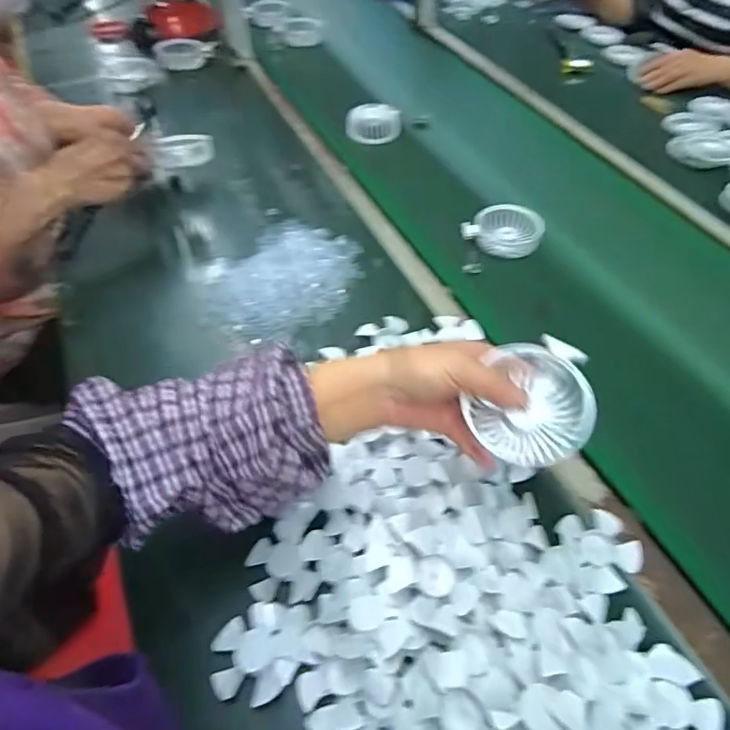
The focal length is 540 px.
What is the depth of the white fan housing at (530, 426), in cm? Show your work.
Endpoints: (460, 406), (597, 406)
True size: about 10.4 cm
Apparent size = 597 - 460 = 137 px
Distance = focal length * true size / apparent size = 540 * 10.4 / 137 = 41.0 cm
